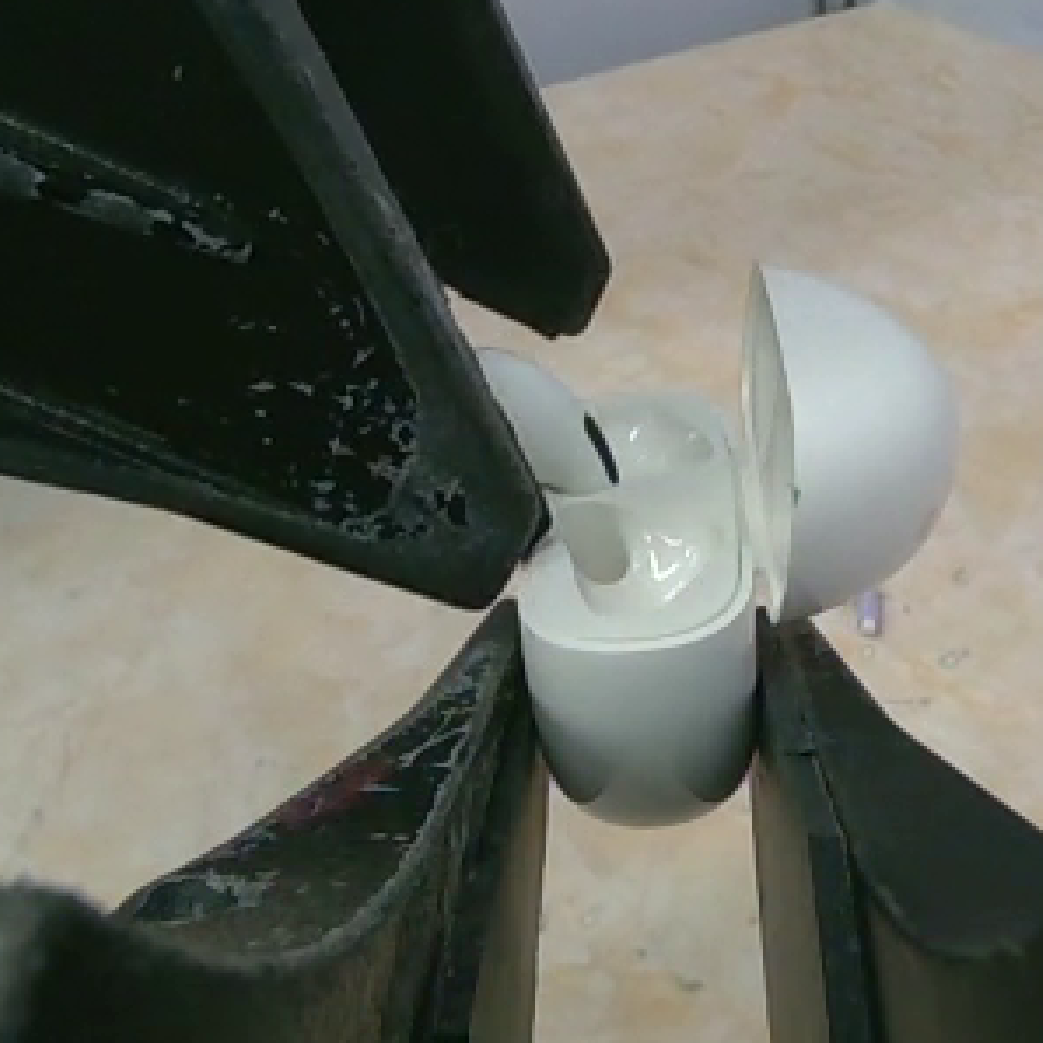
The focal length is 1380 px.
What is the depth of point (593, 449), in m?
0.13
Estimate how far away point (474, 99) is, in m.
0.18
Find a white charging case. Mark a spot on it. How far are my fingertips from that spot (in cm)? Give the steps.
Where the fingertips would meet: at (668, 635), depth: about 14.9 cm
White charging case: at (792, 516), depth: about 10.7 cm
Forward = object depth - fingertip depth = 10.7 - 14.9 = -4.2 cm
Right of the fingertips: about 1.1 cm
Down from the fingertips: about -1.5 cm
Distance = sqrt(forward^2 + right^2 + down^2) = sqrt((-4.2)^2 + 1.1^2 + (-1.5)^2) = 4.6 cm
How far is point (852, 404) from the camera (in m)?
0.11
